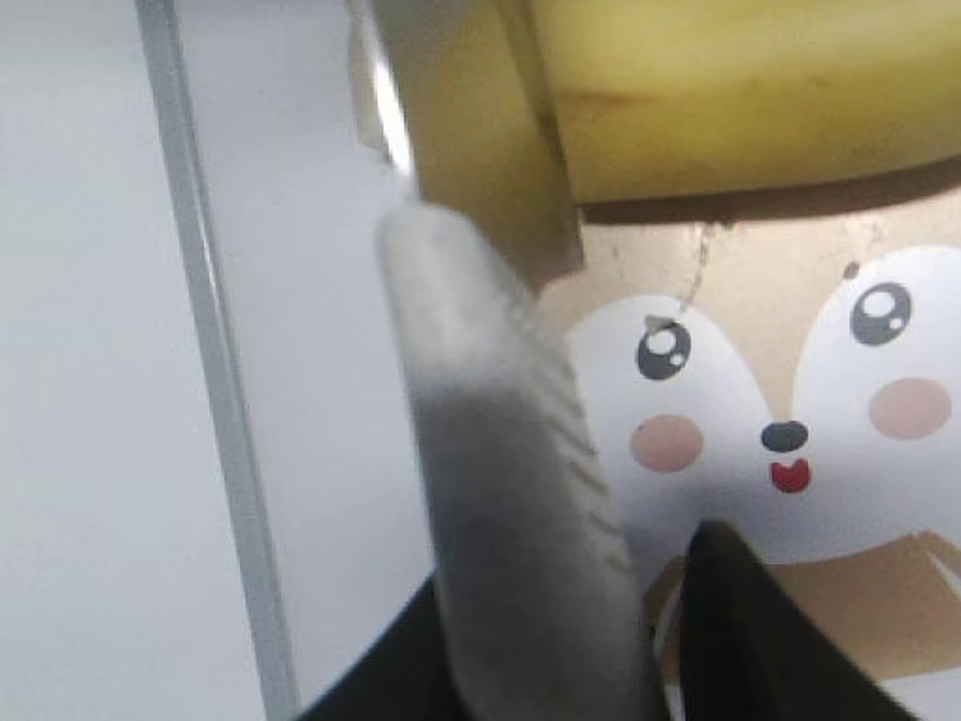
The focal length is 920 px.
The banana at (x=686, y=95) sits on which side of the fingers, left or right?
Right, as far as I can tell.

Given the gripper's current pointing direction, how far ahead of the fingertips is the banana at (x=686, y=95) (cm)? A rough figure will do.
4cm forward.

